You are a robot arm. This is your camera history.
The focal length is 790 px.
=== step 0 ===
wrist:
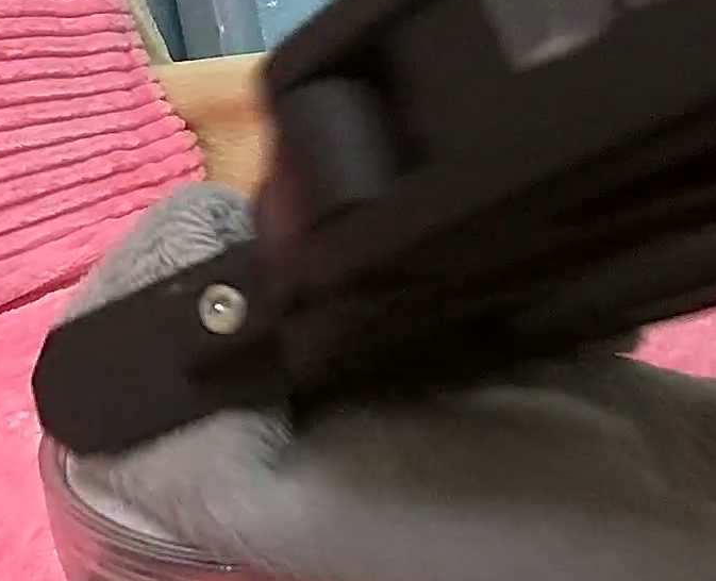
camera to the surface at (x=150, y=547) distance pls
about 89 mm
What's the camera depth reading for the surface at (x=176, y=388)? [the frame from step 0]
about 92 mm
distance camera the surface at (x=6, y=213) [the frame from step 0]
about 497 mm
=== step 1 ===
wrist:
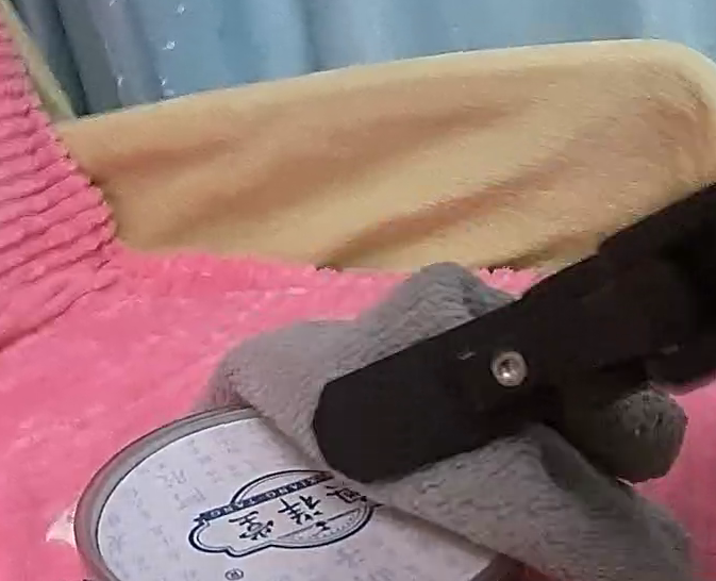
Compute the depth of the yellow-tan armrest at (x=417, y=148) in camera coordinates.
about 577 mm
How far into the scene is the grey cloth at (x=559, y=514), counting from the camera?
about 108 mm
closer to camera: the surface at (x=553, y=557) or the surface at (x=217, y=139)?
the surface at (x=553, y=557)
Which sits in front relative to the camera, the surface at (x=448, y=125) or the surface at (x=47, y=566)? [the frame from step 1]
the surface at (x=47, y=566)
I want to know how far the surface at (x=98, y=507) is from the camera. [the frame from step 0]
about 94 mm
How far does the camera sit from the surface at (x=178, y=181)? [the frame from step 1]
about 657 mm
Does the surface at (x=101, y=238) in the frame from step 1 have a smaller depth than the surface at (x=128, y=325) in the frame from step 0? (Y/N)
N
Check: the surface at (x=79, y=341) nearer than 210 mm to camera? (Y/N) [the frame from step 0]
Y
